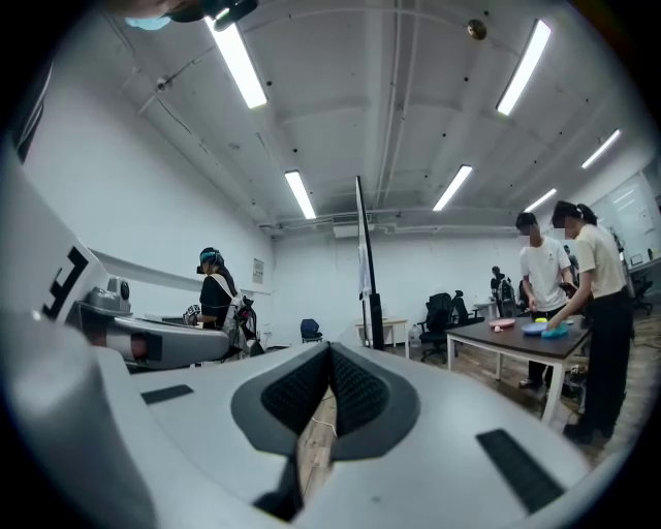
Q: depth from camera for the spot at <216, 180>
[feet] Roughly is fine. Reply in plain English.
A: Close to 7 ft.
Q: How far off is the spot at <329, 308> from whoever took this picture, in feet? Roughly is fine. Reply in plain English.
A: 12 ft or so.
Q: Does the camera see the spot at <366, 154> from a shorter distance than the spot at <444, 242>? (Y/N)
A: Y
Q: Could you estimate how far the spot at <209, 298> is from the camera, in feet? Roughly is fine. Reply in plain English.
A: About 3 ft.
